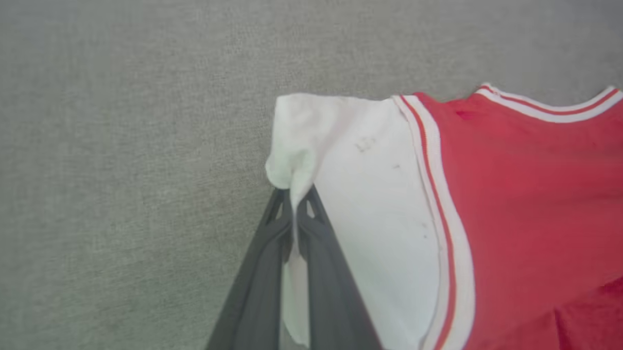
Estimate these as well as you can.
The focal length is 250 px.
If I'm looking through this camera, how far away is the spot at pixel [253, 17]? No need to be exact.
19 cm
What is the true 3D distance from the spot at pixel [469, 231] to the spot at pixel [99, 77]? No need to be exact.
27 cm
depth of the spot at pixel [87, 158]
No need to be exact.
15 cm
From where this photo was taken, how far away is the spot at pixel [469, 231]? No need to be exact.
16 cm
Camera-to-spot at pixel [99, 77] range? No need to be exact.
17 cm
